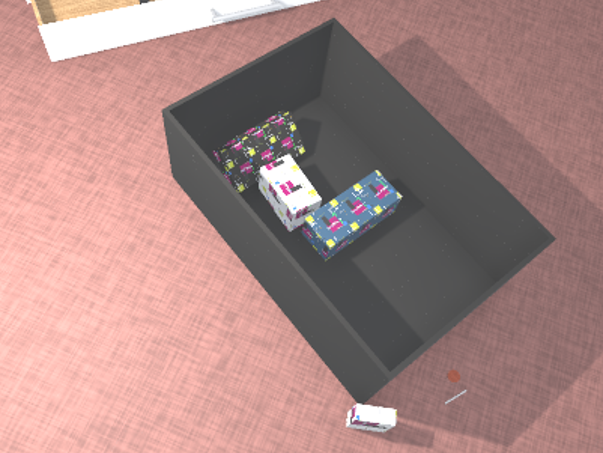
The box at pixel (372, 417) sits 98.1 cm from the camera.
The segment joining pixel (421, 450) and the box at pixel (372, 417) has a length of 14.5 cm.
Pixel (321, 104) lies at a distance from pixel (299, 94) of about 7.0 cm.
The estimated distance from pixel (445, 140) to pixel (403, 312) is 33.8 cm.
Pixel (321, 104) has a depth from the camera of 137.3 cm.
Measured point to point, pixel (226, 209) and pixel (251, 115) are 27.5 cm apart.
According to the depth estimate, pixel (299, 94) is 132.4 cm from the camera.
